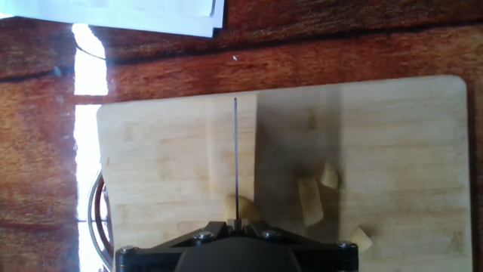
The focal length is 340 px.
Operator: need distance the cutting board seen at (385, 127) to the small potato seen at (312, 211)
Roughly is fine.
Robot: Roughly 10 centimetres
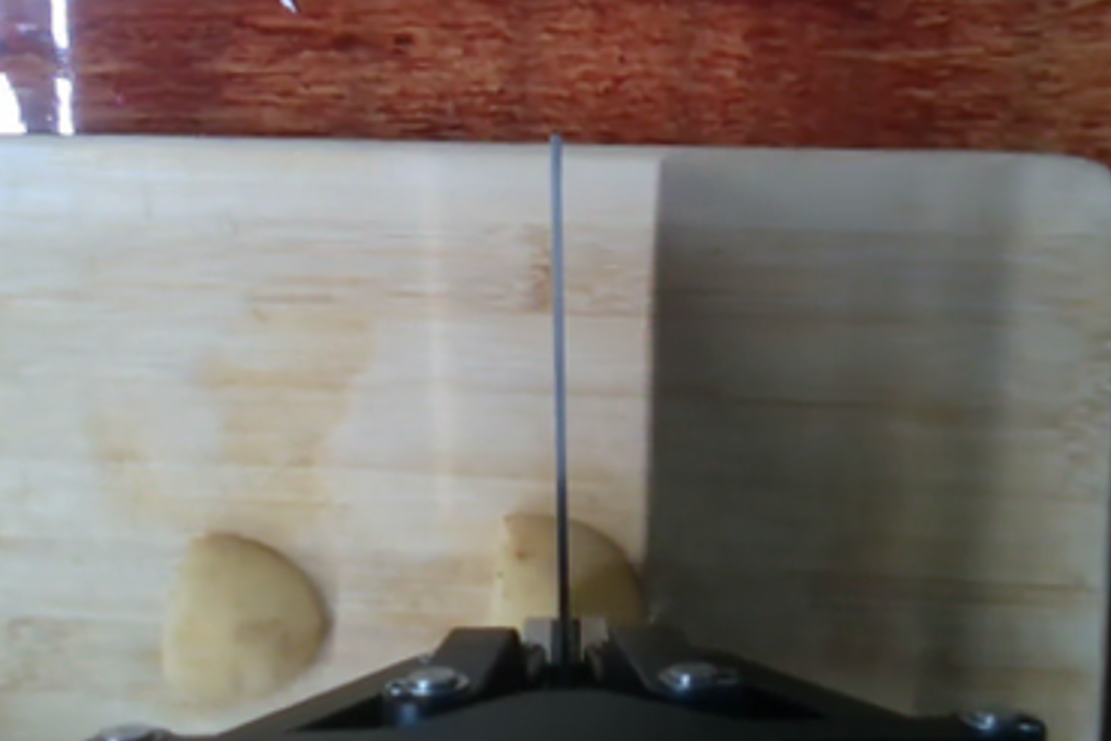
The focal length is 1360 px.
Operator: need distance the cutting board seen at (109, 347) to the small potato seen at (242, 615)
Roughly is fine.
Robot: Roughly 7 centimetres
